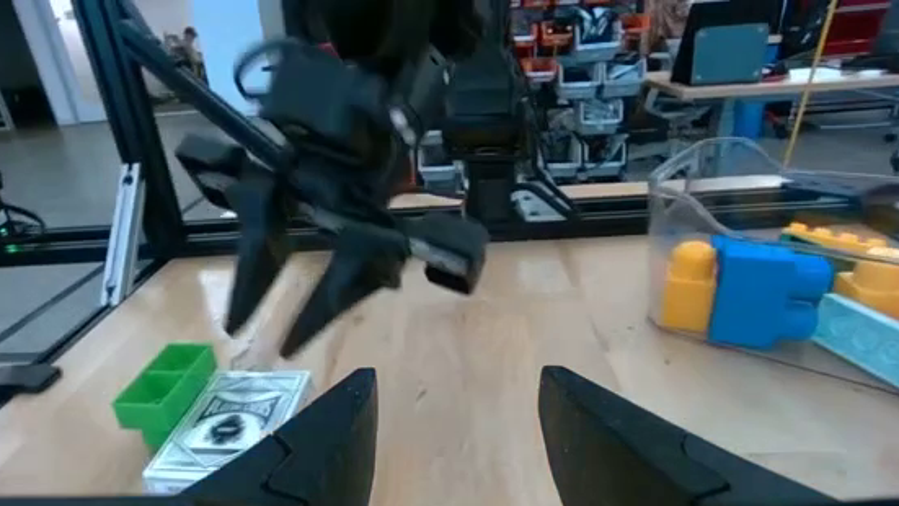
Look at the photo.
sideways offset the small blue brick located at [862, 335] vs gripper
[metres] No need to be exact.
0.26 m to the right, roughly.

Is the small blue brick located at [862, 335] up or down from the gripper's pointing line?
You'd move down.

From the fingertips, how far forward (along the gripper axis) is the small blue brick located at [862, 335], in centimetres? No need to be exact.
It's 19 cm.

